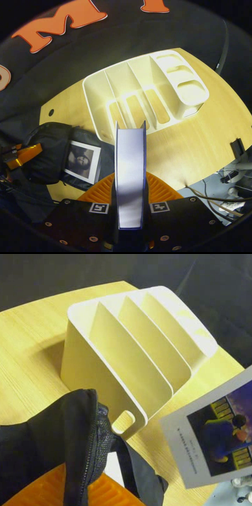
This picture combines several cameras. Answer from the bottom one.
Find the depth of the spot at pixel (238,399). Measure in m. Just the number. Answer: 0.288
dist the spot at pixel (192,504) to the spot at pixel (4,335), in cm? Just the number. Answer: 65.8
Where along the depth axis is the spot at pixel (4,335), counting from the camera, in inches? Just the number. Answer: 18.1
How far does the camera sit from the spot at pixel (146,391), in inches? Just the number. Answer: 15.6
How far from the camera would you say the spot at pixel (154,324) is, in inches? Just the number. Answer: 16.3
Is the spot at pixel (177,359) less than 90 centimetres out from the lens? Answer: Yes
